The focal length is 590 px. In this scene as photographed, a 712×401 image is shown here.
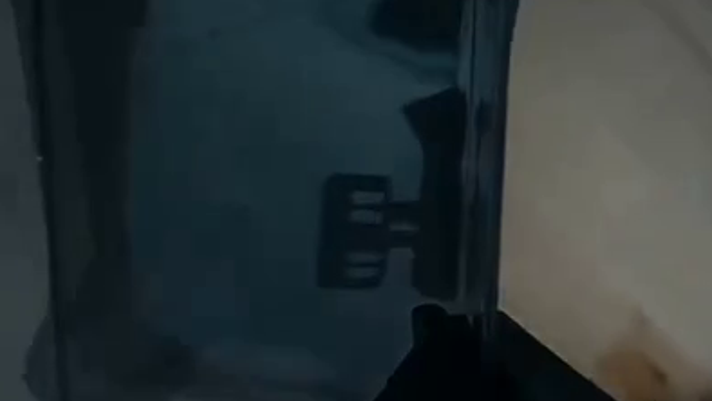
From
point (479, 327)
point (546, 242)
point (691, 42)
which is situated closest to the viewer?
point (479, 327)

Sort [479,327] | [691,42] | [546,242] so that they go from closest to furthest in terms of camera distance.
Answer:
[479,327] → [691,42] → [546,242]

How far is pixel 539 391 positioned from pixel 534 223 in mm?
200

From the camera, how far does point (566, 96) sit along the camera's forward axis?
0.237m

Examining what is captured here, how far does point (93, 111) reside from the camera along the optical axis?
24.6 centimetres

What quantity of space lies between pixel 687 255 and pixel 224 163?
20.4 centimetres

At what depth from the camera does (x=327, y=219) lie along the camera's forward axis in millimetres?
221

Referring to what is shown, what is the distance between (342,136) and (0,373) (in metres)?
0.273

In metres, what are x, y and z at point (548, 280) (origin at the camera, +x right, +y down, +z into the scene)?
(0.092, 0.038, 0.268)

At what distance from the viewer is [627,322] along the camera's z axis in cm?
26.7

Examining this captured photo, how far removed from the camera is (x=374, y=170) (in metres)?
0.217

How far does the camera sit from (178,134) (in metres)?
0.236

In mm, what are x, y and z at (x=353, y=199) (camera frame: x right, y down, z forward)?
(0, 0, 219)

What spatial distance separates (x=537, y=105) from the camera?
0.791 feet

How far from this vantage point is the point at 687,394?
27.4cm

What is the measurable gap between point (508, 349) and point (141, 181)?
191mm

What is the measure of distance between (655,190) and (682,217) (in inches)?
0.73

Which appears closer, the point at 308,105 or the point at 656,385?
the point at 308,105

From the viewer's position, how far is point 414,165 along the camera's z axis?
212mm

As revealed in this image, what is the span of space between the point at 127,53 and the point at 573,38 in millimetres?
173

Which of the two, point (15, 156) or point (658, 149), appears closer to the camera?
point (658, 149)

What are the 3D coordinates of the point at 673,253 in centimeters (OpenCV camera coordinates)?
(14.4, 2.4, 25.0)

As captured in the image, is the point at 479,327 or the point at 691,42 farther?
the point at 691,42
